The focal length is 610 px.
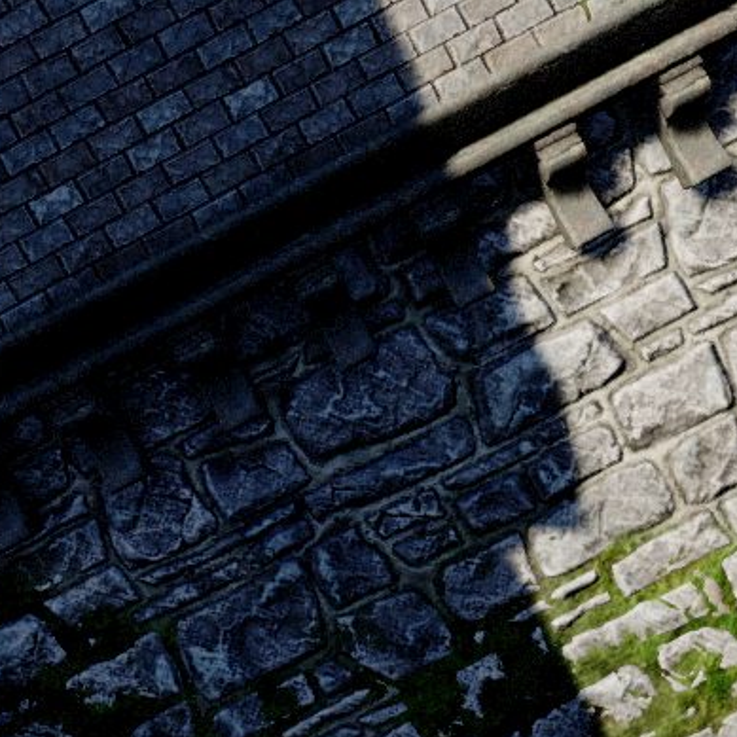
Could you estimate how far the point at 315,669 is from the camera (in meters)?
5.16

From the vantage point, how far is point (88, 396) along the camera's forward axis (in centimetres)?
452

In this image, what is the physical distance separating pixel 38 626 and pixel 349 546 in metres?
2.57

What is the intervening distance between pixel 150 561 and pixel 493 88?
4.43 metres

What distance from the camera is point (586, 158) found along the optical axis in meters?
4.21

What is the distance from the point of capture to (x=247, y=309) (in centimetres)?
474

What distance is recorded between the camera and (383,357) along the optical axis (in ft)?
15.7

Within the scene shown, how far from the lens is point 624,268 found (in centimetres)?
464

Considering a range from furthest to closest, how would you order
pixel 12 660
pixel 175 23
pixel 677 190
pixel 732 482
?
pixel 12 660 → pixel 732 482 → pixel 677 190 → pixel 175 23

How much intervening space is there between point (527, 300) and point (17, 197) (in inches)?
146

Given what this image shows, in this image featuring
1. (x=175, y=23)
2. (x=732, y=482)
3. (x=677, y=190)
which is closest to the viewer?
(x=175, y=23)

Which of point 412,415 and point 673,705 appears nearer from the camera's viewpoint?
point 412,415

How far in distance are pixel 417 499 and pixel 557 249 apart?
2.28 m

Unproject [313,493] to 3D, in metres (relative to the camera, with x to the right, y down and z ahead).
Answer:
(-0.42, 0.98, 4.95)

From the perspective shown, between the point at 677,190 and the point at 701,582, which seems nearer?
the point at 677,190

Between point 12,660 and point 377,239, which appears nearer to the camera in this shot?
point 377,239

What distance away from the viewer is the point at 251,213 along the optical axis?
13.4 feet

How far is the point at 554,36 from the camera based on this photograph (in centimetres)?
393

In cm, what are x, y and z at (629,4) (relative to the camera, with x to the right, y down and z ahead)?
(176, -245, 384)

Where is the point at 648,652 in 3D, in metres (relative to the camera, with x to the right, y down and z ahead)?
(2.35, 2.35, 5.10)

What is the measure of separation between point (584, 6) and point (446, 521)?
3924 millimetres

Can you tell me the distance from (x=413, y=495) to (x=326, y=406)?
1.01 meters

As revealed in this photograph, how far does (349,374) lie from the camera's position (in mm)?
4801
